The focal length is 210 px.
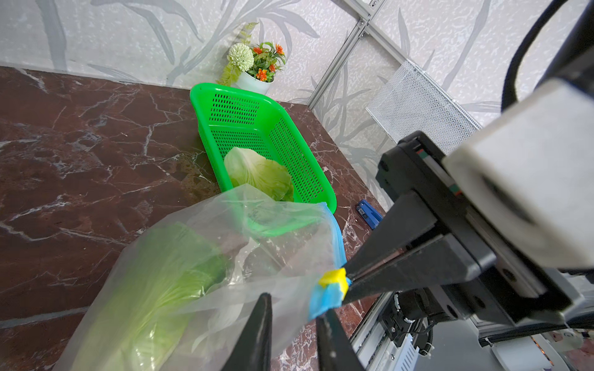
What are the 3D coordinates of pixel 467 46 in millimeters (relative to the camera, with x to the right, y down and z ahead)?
(512, -385, 618)

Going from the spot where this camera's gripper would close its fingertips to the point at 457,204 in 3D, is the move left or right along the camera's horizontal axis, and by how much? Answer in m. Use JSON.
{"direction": "right", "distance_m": 0.082}

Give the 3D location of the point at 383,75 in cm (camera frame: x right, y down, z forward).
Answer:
(33.3, -38.5, 78.8)

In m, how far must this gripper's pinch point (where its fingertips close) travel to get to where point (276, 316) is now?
0.030

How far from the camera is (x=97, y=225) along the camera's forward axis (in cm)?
31.2

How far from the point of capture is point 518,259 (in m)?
0.095

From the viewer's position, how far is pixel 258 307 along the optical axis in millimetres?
82

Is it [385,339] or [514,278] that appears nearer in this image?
[514,278]

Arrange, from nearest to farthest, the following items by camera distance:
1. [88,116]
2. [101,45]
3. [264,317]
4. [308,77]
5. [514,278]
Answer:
1. [264,317]
2. [514,278]
3. [88,116]
4. [101,45]
5. [308,77]

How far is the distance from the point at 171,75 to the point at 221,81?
155 millimetres

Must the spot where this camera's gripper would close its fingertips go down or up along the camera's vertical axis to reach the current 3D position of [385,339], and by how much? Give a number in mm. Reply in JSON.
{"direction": "down", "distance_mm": 279}

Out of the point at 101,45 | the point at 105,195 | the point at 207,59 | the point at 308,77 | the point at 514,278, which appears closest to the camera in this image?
the point at 514,278

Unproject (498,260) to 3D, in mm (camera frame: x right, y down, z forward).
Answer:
(98, 35, 100)

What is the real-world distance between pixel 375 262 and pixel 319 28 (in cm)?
82.1

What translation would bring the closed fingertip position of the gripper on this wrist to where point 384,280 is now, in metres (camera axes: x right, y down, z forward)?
(0.046, -0.003, 0.013)

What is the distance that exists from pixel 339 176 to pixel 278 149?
0.883 ft

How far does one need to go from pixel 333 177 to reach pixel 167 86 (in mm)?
570

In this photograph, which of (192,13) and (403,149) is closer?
(403,149)

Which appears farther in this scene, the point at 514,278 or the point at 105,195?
the point at 105,195

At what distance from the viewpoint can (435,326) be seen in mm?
584

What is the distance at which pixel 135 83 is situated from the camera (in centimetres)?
50.0

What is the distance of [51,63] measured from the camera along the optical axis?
0.423 metres

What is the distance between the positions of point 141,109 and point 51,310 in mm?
379

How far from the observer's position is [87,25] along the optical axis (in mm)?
413

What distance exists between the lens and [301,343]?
0.373 metres

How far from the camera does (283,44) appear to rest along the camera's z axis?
694 millimetres

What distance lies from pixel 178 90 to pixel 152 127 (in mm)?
162
